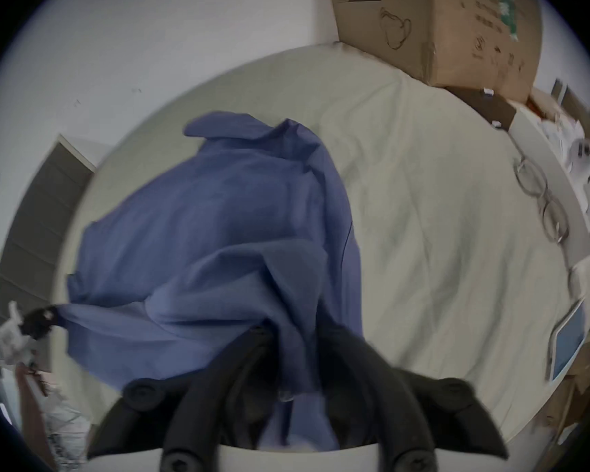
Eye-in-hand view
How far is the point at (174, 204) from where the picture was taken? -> 8.9 in
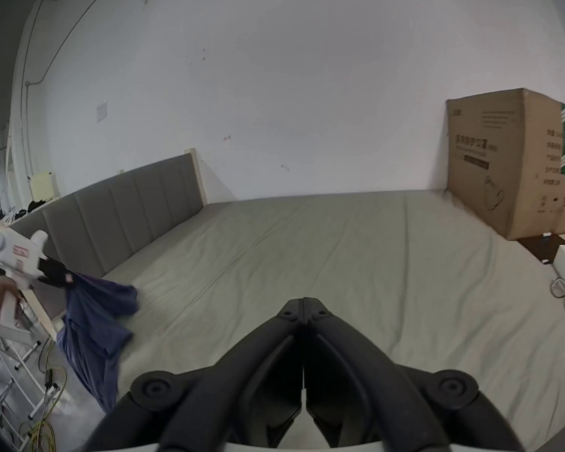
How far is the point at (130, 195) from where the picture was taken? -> 32.5 in
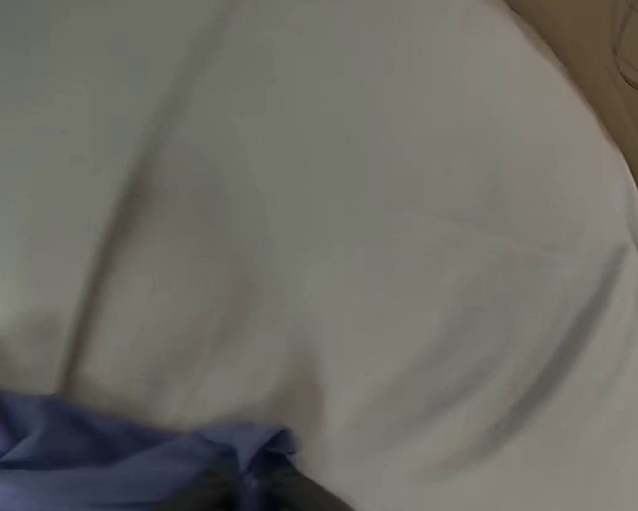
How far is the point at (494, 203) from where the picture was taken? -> 6.5 in
